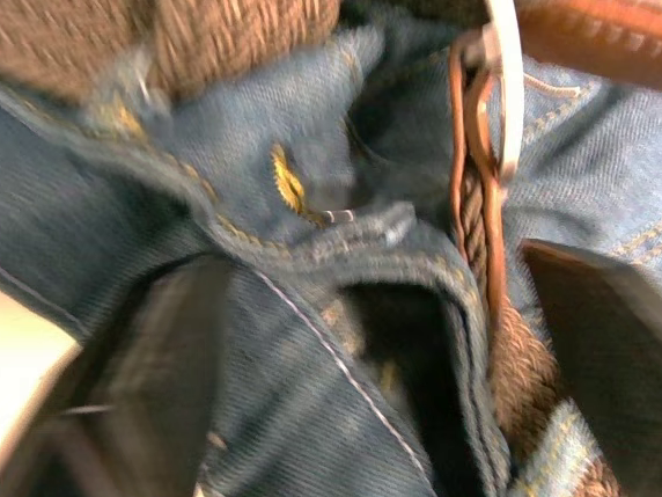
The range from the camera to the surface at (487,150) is 96 mm.
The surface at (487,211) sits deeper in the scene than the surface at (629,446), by 29 mm.
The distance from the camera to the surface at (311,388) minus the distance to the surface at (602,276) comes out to 22 mm.
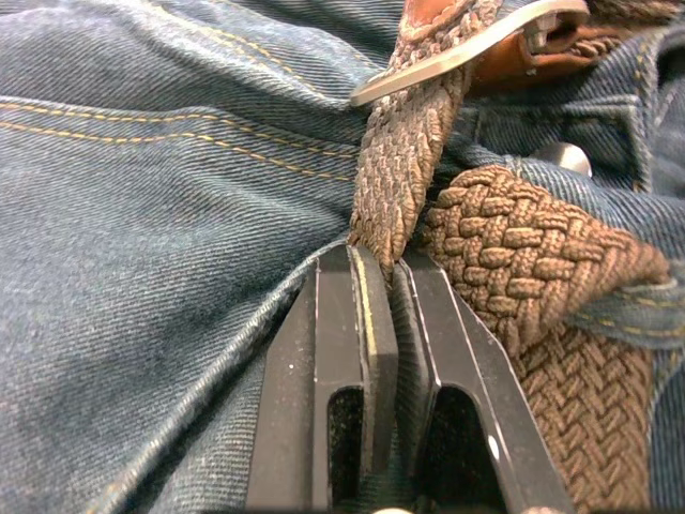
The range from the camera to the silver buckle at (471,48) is 74 mm.
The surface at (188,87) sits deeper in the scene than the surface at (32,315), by 26 mm.
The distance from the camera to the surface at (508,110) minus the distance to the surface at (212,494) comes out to 37 mm.
